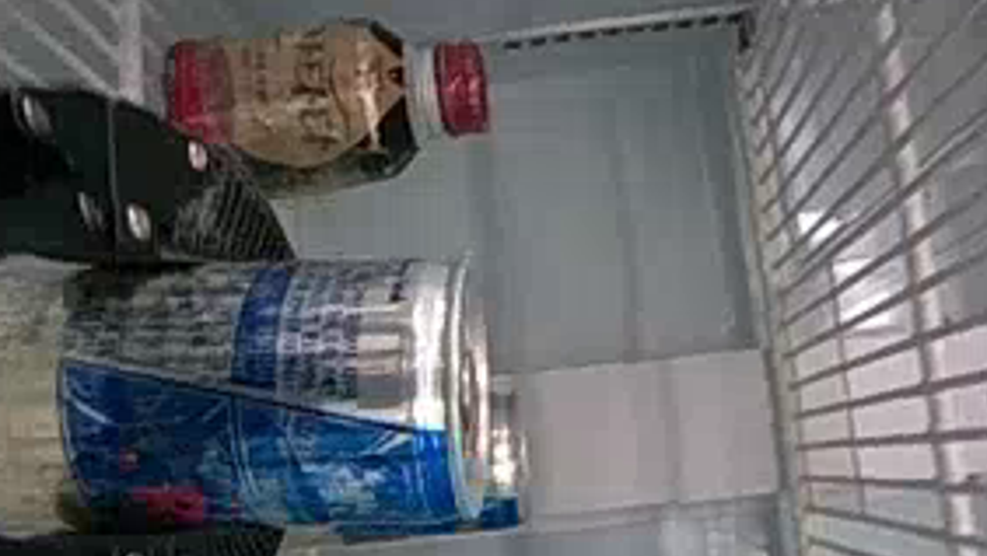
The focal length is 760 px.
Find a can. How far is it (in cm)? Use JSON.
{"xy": [274, 403], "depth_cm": 13.0}
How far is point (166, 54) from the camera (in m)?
0.307
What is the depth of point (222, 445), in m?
0.132
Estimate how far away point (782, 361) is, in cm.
42.2
